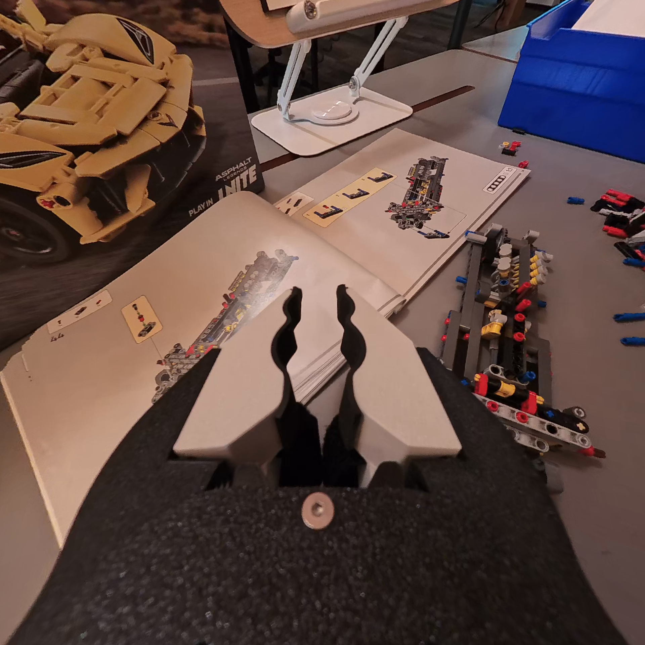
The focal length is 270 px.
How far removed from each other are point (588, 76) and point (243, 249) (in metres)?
0.437

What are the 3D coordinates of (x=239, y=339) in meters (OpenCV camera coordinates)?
(-0.031, 0.006, 0.099)

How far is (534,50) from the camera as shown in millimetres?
323

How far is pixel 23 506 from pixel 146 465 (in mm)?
193

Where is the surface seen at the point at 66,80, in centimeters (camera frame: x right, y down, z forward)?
(-16.3, -15.4, 17.2)

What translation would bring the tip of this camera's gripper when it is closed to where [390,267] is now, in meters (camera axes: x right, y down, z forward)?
(0.062, -0.036, 0.097)

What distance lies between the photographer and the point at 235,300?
0.232 meters

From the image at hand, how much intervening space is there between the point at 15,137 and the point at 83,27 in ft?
0.262

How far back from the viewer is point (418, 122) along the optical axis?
1.361 ft

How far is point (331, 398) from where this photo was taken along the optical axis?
19.2cm

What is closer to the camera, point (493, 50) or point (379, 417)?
point (379, 417)

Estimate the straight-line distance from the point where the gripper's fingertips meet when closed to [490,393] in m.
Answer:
0.127

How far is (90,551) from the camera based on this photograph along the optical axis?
0.048 meters

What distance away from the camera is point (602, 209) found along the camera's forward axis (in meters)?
0.281

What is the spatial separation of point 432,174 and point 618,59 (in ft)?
0.683

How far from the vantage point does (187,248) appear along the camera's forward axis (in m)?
0.254

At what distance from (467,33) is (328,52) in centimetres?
158.4

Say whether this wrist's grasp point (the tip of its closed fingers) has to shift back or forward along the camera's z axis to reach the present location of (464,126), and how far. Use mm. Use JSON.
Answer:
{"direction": "forward", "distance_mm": 247}

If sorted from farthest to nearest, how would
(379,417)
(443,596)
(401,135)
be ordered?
(401,135), (379,417), (443,596)

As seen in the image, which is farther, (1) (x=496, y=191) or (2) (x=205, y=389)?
(1) (x=496, y=191)

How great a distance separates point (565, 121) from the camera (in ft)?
1.140

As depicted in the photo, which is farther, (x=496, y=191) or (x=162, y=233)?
(x=496, y=191)

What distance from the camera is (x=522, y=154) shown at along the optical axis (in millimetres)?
353

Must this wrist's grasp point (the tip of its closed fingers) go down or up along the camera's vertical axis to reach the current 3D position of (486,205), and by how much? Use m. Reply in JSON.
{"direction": "up", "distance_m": 0.114}

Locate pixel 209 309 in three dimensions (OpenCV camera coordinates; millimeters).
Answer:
(-96, -11, 231)

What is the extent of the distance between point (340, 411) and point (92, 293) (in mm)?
249

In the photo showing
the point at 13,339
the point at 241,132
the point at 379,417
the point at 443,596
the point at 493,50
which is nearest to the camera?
the point at 443,596
